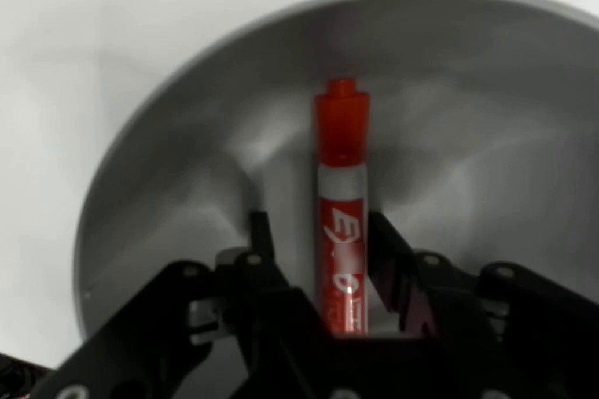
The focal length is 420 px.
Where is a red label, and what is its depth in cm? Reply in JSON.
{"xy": [334, 261], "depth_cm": 15.5}
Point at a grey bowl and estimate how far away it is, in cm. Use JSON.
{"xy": [151, 225], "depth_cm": 14.0}
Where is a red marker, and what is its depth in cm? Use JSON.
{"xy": [342, 183], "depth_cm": 14.8}
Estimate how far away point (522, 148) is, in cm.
14.5
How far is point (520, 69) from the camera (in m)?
0.12
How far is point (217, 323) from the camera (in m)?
0.12
